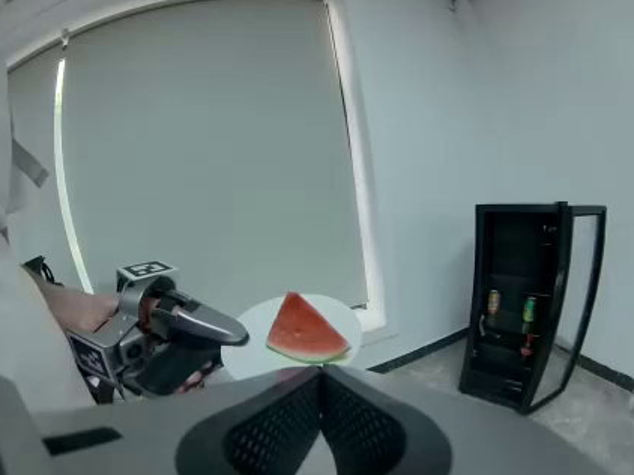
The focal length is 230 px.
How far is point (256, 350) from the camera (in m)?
0.220
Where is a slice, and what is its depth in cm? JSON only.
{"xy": [301, 332], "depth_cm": 20.5}
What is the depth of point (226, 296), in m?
1.161
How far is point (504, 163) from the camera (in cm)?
127.5
